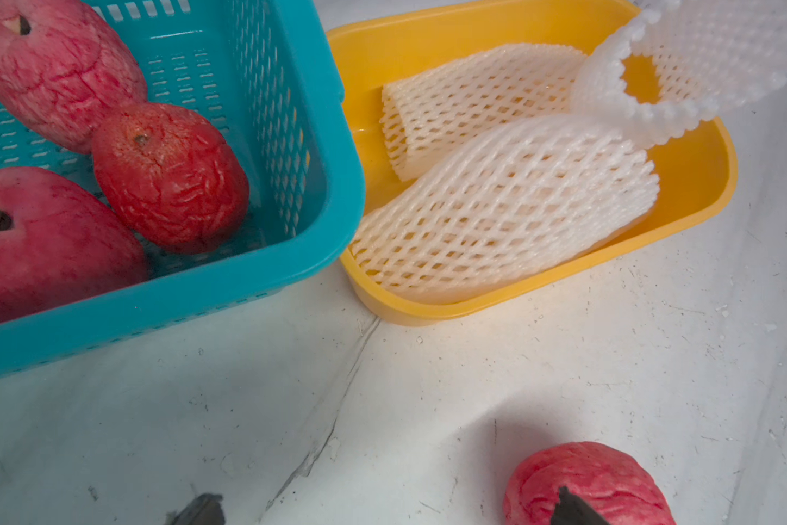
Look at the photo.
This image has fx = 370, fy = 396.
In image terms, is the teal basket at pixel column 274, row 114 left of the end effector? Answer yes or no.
Yes.
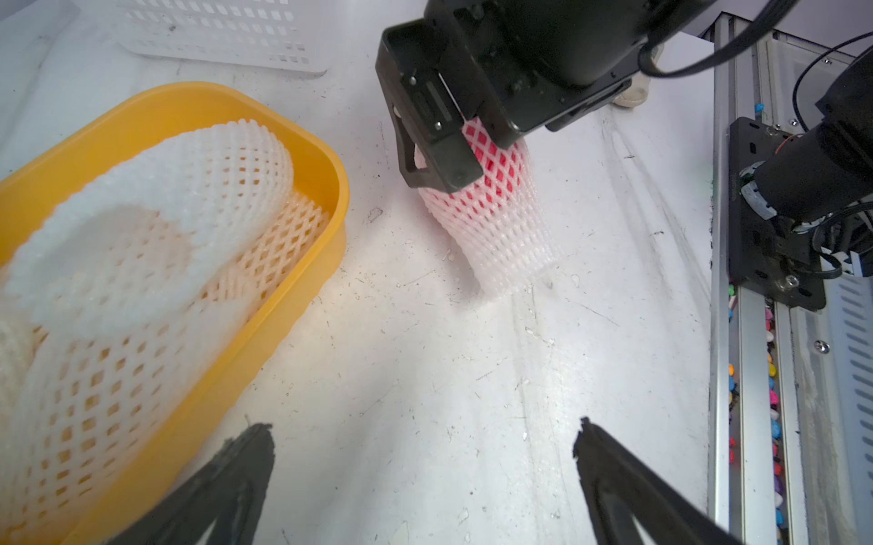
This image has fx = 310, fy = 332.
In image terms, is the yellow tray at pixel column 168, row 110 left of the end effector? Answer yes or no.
Yes.
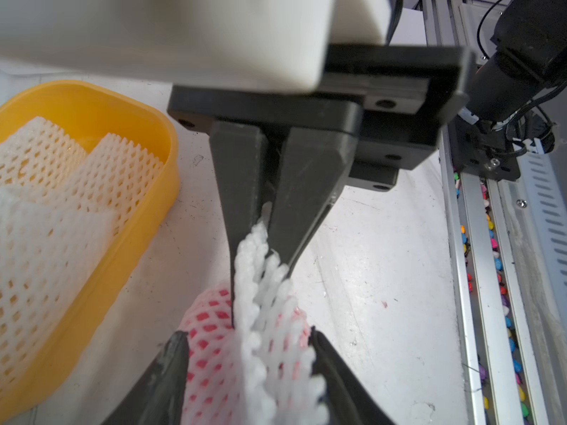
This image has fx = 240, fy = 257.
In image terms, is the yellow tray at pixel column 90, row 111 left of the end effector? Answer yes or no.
Yes.
